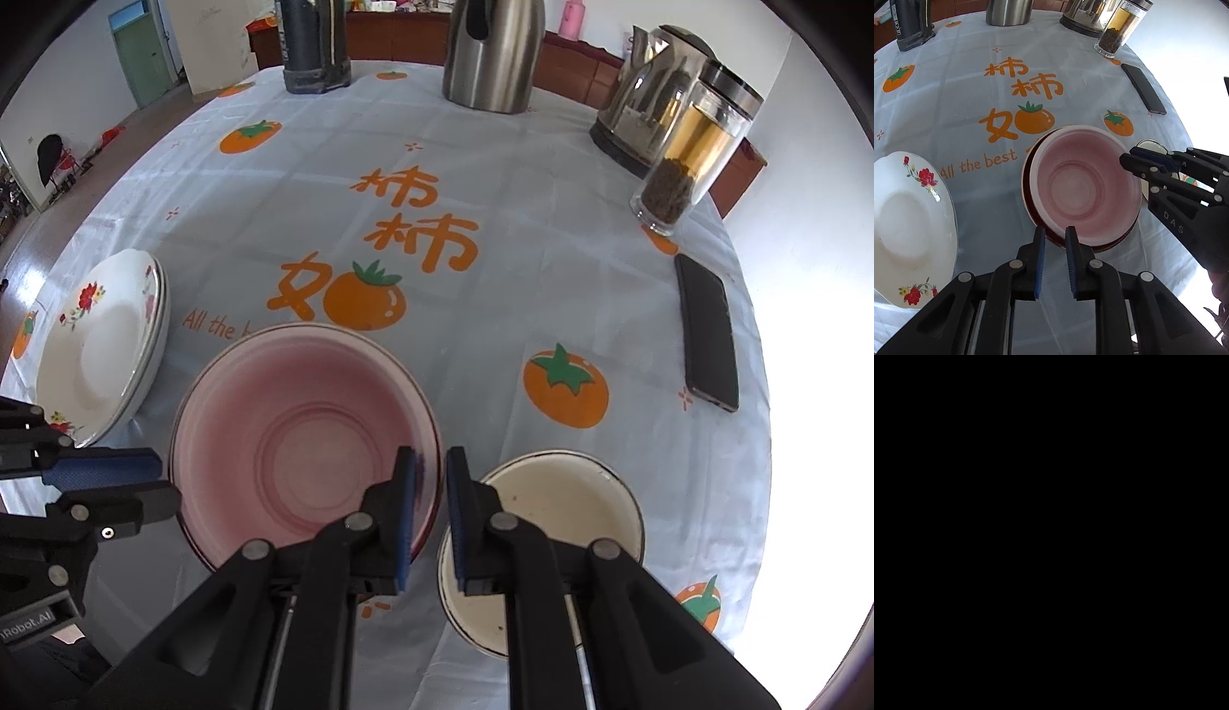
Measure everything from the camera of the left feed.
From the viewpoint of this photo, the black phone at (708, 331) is 229 mm away.
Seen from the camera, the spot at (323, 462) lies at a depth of 162 mm.
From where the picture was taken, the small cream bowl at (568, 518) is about 166 mm away.
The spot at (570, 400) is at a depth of 204 mm.
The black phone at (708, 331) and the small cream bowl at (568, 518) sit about 227 mm from each other.
